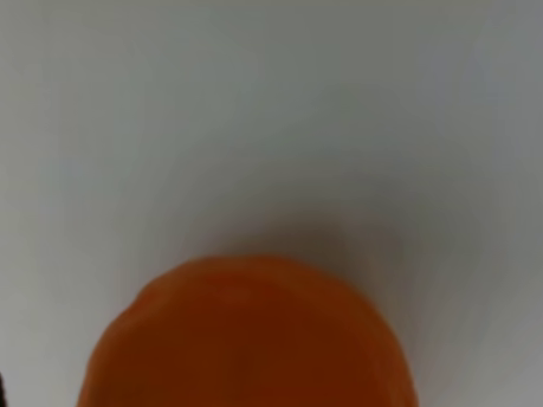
The camera depth at point (213,270) is 14.8cm.
The camera sees point (272,91) at a depth of 17.8cm.
Of point (36,60) and point (180,406), the one farther from the camera is point (36,60).
The camera is separated from point (101,315) by 18.7cm.
The photo places point (504,117) at a depth of 17.5cm.
